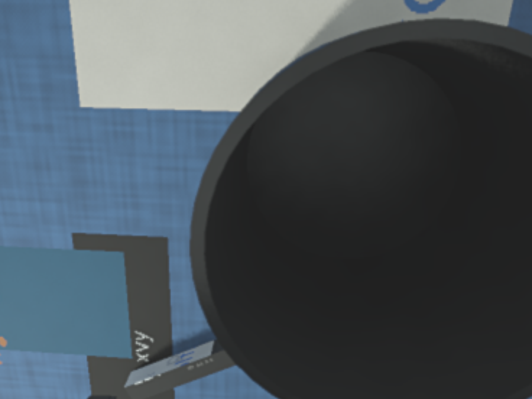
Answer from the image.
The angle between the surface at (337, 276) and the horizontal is 87°.
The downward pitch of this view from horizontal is 72°.
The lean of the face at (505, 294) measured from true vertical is 2°.
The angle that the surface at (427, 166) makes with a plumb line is 90°.
